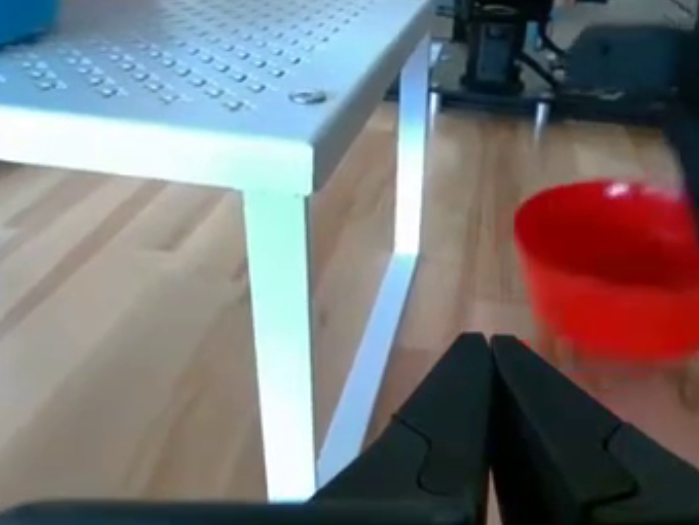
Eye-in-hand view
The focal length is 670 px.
Does the spot at (262, 66) appear deeper in the image than the spot at (134, 202)?
Answer:
Nope.
How much is the distance from the spot at (262, 66) to the spot at (157, 456)?
Answer:
0.163 m.
What is the distance between the spot at (473, 50) and the spot at (665, 381), measured point to point?
Answer:
0.430 m.
I want to know how far the spot at (126, 462) is from the camera.
Answer:
0.277 m.
Camera-to-spot at (584, 219) range?
Answer:
0.350 m.
Tell me the depth offset from the spot at (157, 456) to the spot at (473, 50).
Answer:
0.368 m.
